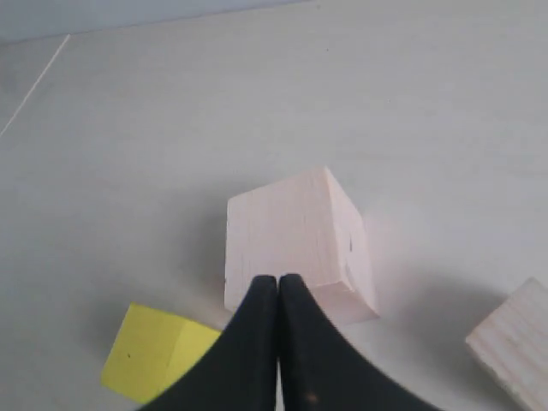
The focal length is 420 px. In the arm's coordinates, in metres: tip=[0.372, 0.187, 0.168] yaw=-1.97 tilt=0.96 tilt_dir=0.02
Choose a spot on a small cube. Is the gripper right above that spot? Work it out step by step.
Small cube: pixel (509, 342)
Where the gripper would land: (424, 371)
Gap right in the image ≈ 0.053 m
Gap up in the image ≈ 0.007 m
Image right, in the arm's axes = (cos(yaw), sin(yaw)) = (cos(-1.97), sin(-1.97)) = (-0.389, -0.921)
Image up, in the arm's axes = (-sin(yaw), cos(yaw)) = (0.921, -0.389)
Move = gap right × image right + gap up × image up = 0.053 × (-0.389, -0.921) + 0.007 × (0.921, -0.389) = (-0.014, -0.052) m
Target = tip + move = (0.372, 0.187) + (-0.014, -0.052) = (0.358, 0.135) m
Distance to move = √((-0.014)² + (-0.052)²) = 0.054 m
Lined up (within 0.02 m)? 0.054 ≥ 0.02, so no
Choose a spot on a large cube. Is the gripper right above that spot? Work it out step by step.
Large cube: pixel (297, 224)
Where the gripper would land: (424, 371)
Gap right in the image ≈ -0.050 m
Gap up in the image ≈ 0.082 m
Image right, in the arm's axes = (cos(yaw), sin(yaw)) = (cos(-1.97), sin(-1.97)) = (-0.389, -0.921)
Image up, in the arm's axes = (-sin(yaw), cos(yaw)) = (0.921, -0.389)
Move = gap right × image right + gap up × image up = -0.050 × (-0.389, -0.921) + 0.082 × (0.921, -0.389) = (0.095, 0.014) m
Target = tip + move = (0.372, 0.187) + (0.095, 0.014) = (0.467, 0.201) m
Distance to move = √(0.095² + 0.014²) = 0.096 m
Lined up (within 0.02 m)? 0.096 ≥ 0.02, so no
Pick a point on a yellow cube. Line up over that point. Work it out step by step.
Yellow cube: pixel (158, 344)
Where the gripper would land: (424, 371)
Gap right in the image ≈ -0.171 m
Gap up in the image ≈ 0.019 m
Image right, in the arm's axes = (cos(yaw), sin(yaw)) = (cos(-1.97), sin(-1.97)) = (-0.389, -0.921)
Image up, in the arm's axes = (-sin(yaw), cos(yaw)) = (0.921, -0.389)
Move = gap right × image right + gap up × image up = -0.171 × (-0.389, -0.921) + 0.019 × (0.921, -0.389) = (0.084, 0.150) m
Target = tip + move = (0.372, 0.187) + (0.084, 0.150) = (0.456, 0.337) m
Distance to move = √(0.084² + 0.150²) = 0.172 m
Lined up before moving (within 0.02 m)? 0.172 ≥ 0.02, so no
